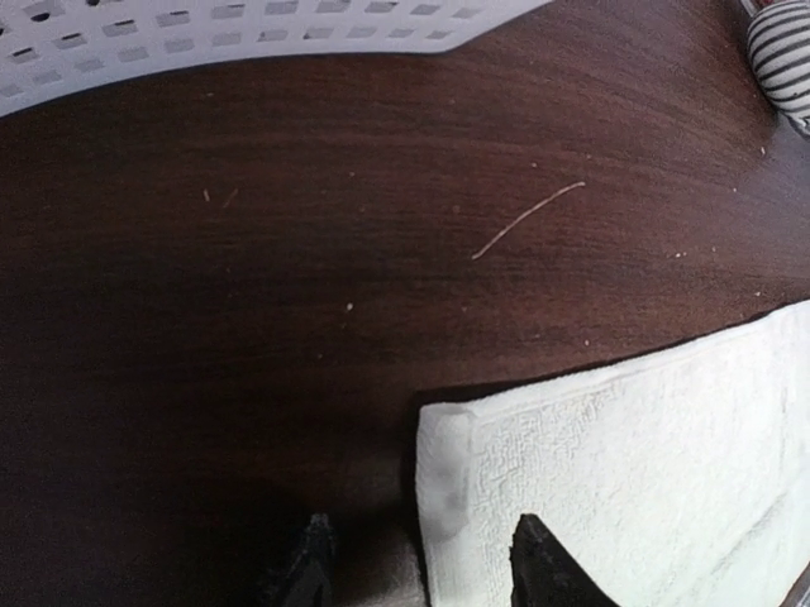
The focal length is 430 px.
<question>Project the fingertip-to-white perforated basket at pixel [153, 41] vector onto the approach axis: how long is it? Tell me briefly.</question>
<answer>Still 2.3 cm.</answer>
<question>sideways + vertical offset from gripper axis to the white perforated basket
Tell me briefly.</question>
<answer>Roughly 5.9 cm left and 11.4 cm up.</answer>
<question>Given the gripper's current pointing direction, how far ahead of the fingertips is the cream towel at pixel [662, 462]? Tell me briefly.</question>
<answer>That'd be 4.4 cm.</answer>
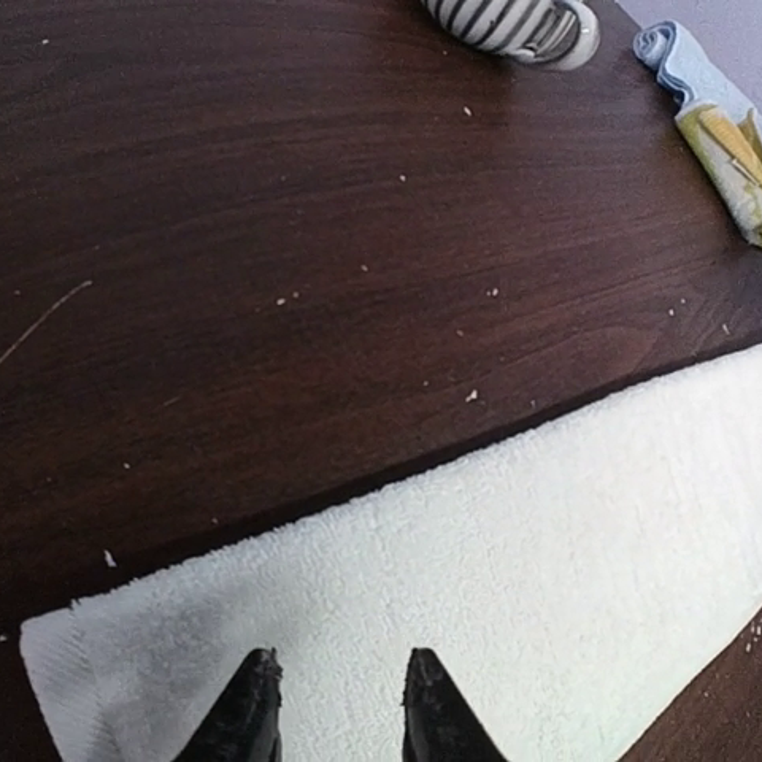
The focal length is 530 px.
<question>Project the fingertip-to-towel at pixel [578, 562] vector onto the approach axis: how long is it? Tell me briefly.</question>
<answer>Still 6.5 cm.</answer>
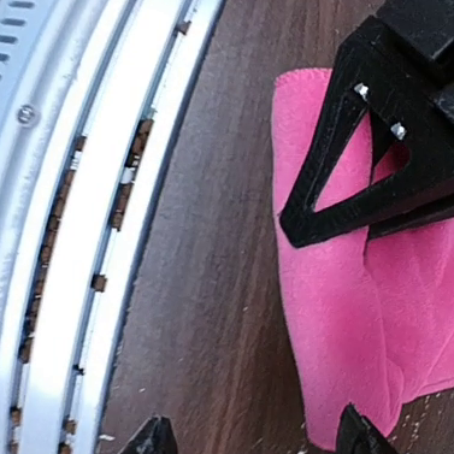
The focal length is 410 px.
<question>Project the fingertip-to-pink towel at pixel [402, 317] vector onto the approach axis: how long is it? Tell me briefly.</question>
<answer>Still 7.1 cm.</answer>
